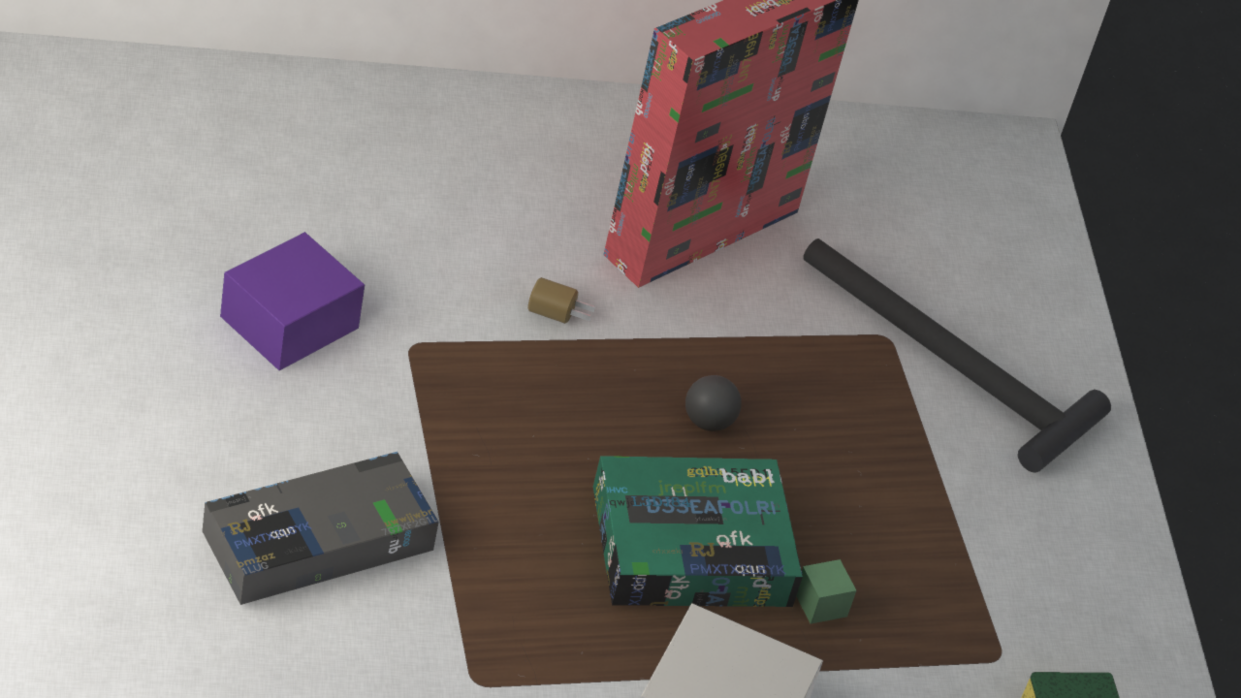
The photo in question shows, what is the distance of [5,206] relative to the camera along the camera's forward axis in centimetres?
251.8

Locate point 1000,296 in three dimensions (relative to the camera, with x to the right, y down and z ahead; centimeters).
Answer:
(35.9, -5.0, 265.8)

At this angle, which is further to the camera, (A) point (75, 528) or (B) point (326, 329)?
(B) point (326, 329)

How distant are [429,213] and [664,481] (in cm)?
40.2

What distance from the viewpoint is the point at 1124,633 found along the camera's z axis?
238.2 cm

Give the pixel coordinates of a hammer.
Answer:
(969, 362)

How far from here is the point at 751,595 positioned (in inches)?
91.40

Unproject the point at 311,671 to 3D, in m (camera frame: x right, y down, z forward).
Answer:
(-0.243, 0.253, 2.209)

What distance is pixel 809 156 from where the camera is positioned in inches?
103.78

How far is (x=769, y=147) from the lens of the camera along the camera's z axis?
8.449 feet

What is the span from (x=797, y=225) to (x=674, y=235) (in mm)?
169

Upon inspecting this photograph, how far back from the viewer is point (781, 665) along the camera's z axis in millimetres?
2226

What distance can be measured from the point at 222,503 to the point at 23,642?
0.195 m

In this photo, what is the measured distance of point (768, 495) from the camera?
2368 mm

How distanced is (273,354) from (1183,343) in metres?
1.700

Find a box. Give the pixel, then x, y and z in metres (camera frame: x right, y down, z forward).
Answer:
(319,526), at (-0.243, 0.143, 2.266)

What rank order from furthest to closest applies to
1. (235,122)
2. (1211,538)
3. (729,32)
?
(1211,538) → (235,122) → (729,32)

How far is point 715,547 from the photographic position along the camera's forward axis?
231.8 cm

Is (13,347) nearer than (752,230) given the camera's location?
Yes
